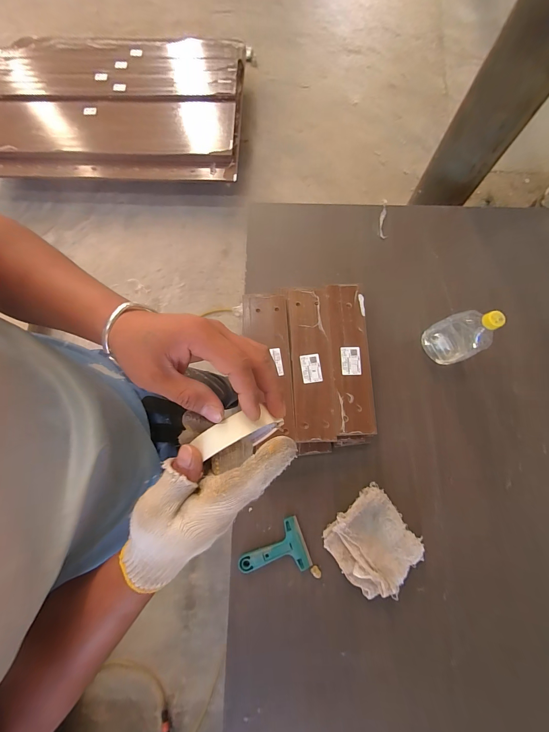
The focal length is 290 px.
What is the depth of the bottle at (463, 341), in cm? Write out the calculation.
Endpoints: (426, 354), (504, 315)
Actual span ≈ 18.5 cm
Apparent span = √((504 − 426)² + (354 − 315)²) = 87 px
Depth = focal length × actual span / apparent span = 290 × 18.5 / 87 = 61.7 cm
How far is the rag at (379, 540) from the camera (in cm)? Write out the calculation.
Endpoints: (336, 515), (398, 594)
Actual span ≈ 20.7 cm
Apparent span = √((398 − 336)² + (594 − 515)²) = 100 px
Depth = focal length × actual span / apparent span = 290 × 20.7 / 100 = 60.0 cm
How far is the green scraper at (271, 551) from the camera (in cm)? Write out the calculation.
Endpoints: (238, 562), (312, 562)
Actual span ≈ 15.7 cm
Apparent span = 312 − 238 = 74 px
Depth = focal length × actual span / apparent span = 290 × 15.7 / 74 = 61.5 cm
